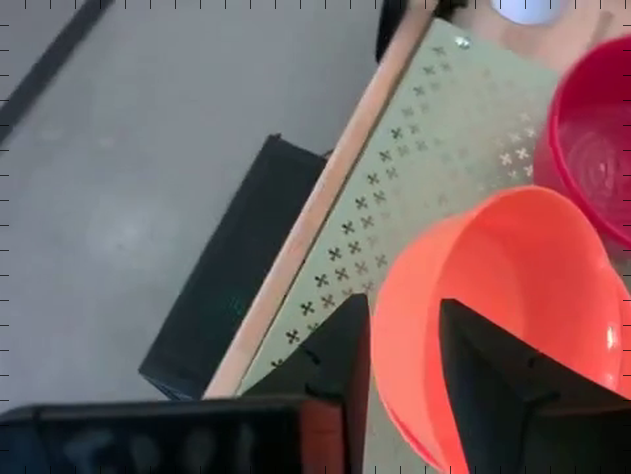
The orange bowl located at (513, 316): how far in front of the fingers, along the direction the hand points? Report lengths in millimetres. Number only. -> 93
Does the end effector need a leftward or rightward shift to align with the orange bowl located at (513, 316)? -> right
